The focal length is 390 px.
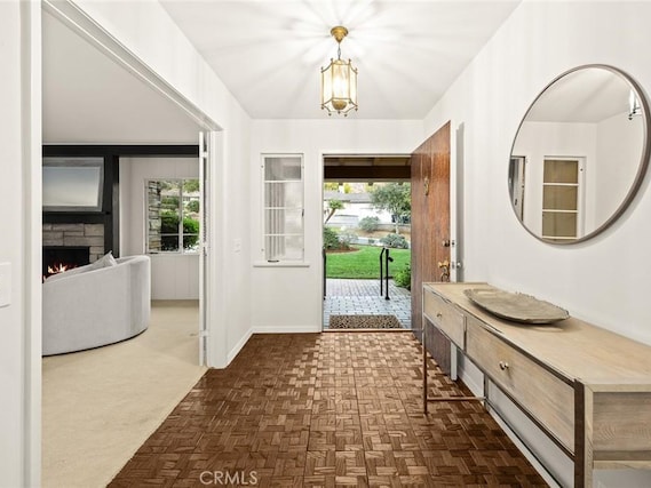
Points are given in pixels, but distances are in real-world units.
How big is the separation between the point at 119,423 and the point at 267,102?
2.89m

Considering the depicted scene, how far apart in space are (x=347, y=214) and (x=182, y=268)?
18.0ft

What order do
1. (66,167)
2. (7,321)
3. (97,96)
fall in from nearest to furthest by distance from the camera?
(7,321) < (97,96) < (66,167)

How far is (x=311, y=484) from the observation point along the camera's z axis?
1.81 m

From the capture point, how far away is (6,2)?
1186 mm

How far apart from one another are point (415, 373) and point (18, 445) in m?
2.57

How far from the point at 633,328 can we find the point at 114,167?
6.31 m

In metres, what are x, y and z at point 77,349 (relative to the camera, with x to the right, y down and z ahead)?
(-2.31, 0.98, 3.77)

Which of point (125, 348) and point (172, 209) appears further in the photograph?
point (172, 209)

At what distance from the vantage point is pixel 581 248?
161cm

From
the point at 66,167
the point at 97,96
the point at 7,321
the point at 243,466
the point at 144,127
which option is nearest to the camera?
the point at 7,321

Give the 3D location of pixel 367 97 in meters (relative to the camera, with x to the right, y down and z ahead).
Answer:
(0.40, -1.36, 3.66)

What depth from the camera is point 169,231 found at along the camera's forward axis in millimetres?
6515

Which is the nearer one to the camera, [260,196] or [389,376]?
[389,376]

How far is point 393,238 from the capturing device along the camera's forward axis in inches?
414

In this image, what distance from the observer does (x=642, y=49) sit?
4.20 ft

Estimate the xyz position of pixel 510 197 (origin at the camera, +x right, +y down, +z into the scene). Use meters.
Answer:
(1.06, -0.27, 2.21)

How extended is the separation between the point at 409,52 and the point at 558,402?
7.98 feet

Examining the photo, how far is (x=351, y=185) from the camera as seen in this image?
1092 centimetres

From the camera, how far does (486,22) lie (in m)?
2.31

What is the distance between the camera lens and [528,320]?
4.74ft

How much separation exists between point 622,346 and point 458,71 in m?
2.45
